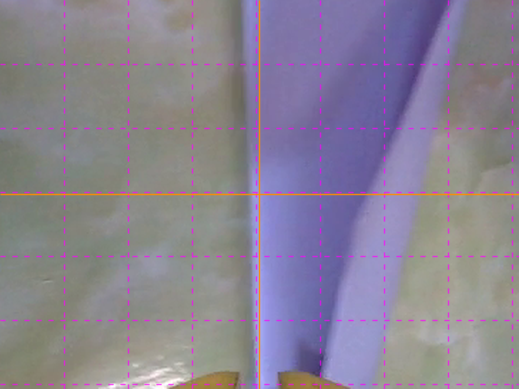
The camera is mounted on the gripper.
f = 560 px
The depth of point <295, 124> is 0.13 m.
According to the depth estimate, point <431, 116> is 0.17 m from the camera.
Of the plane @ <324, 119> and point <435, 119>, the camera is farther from point <435, 119>.
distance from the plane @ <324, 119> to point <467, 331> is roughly 0.09 m
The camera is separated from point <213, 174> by 0.12 m.
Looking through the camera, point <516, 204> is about 0.20 m away.
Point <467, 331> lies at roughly 0.18 m from the camera.
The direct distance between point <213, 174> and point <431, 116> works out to 0.08 m.
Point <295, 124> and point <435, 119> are 0.06 m apart.
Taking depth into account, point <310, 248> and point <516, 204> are 0.10 m apart.
